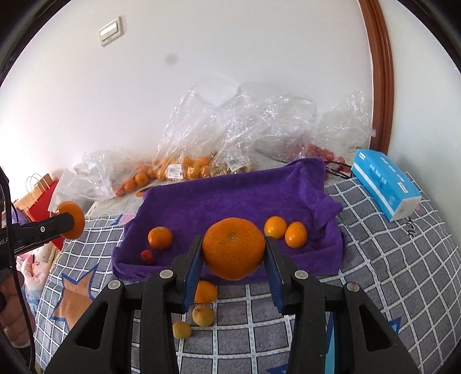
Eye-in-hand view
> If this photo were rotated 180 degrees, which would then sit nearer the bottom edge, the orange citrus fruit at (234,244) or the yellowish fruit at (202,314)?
The orange citrus fruit.
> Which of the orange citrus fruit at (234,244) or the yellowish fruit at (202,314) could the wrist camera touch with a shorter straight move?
The orange citrus fruit.
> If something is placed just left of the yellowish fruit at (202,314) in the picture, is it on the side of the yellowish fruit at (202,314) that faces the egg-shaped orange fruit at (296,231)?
No.
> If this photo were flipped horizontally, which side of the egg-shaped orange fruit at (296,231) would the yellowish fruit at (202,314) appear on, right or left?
Right.
